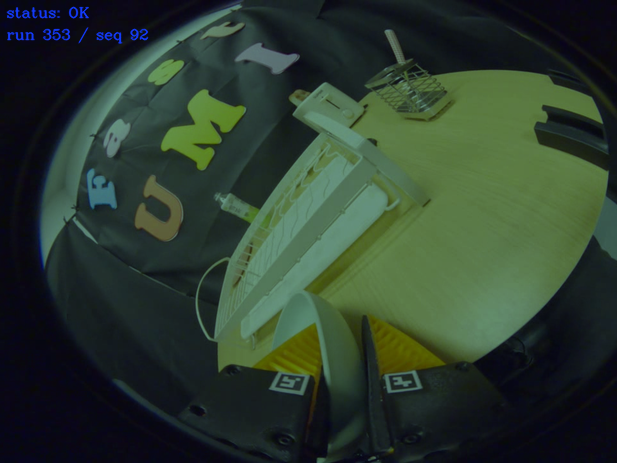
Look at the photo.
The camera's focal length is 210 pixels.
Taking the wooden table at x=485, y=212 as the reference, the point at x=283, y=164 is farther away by 73.9 centimetres.
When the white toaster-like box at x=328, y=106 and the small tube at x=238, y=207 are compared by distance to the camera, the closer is the white toaster-like box.
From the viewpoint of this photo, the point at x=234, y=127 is 75.6 centimetres away.
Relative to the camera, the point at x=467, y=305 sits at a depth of 9.1 centimetres.
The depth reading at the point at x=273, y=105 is 71.4 centimetres.
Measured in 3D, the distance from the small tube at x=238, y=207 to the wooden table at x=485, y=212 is 65.4 centimetres.
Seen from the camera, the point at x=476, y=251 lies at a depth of 10.3 centimetres.
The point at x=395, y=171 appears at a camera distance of 13.5 centimetres.
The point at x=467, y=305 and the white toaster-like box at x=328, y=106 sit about 55.8 centimetres from each other.
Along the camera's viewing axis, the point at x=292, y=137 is 79.0 centimetres out.
